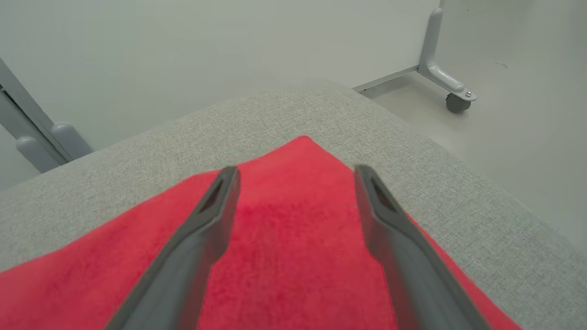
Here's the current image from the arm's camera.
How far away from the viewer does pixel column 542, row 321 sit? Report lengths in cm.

Its depth is about 16.1 centimeters.

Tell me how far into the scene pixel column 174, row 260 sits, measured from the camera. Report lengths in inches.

About 3.0 inches from the camera.

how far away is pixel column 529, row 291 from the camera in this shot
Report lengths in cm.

Roughly 17.0 centimeters from the viewpoint.

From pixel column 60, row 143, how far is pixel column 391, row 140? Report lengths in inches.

They're about 19.7 inches apart.

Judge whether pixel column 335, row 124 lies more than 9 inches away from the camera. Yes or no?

Yes

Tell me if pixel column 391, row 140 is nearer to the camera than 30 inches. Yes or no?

Yes

